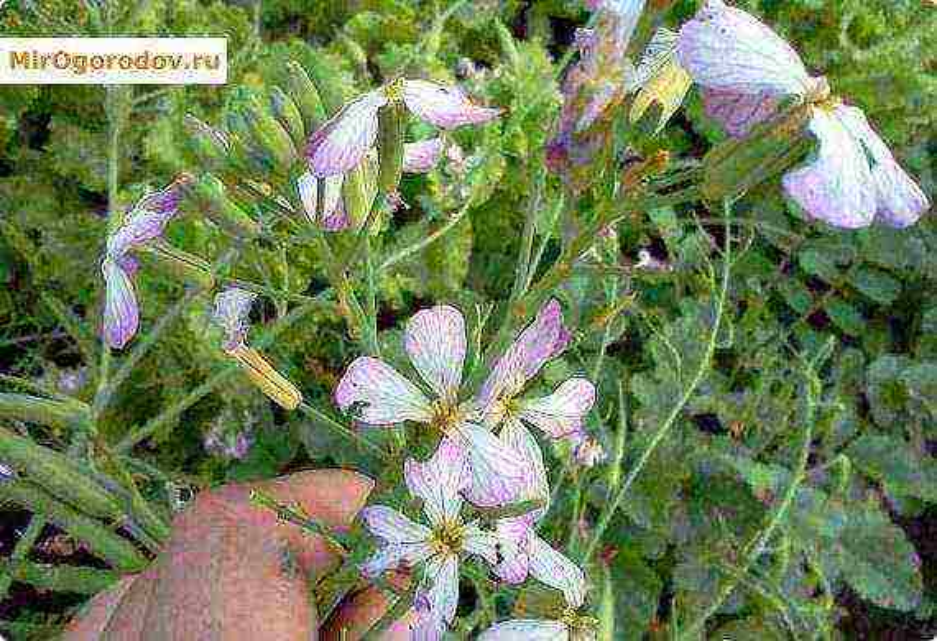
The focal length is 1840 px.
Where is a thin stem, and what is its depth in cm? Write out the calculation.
Pixel: (673, 411)
Edges: (587, 559), (725, 214)
Span in the image = √((725 − 587)² + (559 − 214)²) = 372 px
Real span ≈ 7.0 cm
Distance = focal length × real span ÷ span in the image = 1840 × 7.0 ÷ 372 = 34.6 cm
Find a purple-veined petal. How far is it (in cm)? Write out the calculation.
Pixel: (834, 176)
Edges: (819, 109), (845, 227)
Span in the image = √((845 − 819)² + (227 − 109)²) = 121 px
Real span ≈ 1.4 cm
Distance = focal length × real span ÷ span in the image = 1840 × 1.4 ÷ 121 = 21.3 cm
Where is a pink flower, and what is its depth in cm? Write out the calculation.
Pixel: (444, 405)
Edges: (370, 357), (515, 492)
Span in the image = √((515 − 370)² + (492 − 357)²) = 198 px
Real span ≈ 2.6 cm
Distance = focal length × real span ÷ span in the image = 1840 × 2.6 ÷ 198 = 24.2 cm
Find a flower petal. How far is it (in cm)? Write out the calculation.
Pixel: (886, 173)
Edges: (845, 106), (914, 222)
Span in the image = √((914 − 845)² + (222 − 106)²) = 135 px
Real span ≈ 1.6 cm
Distance = focal length × real span ÷ span in the image = 1840 × 1.6 ÷ 135 = 21.8 cm
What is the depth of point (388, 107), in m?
0.23
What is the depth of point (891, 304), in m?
0.51
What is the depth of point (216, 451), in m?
0.41
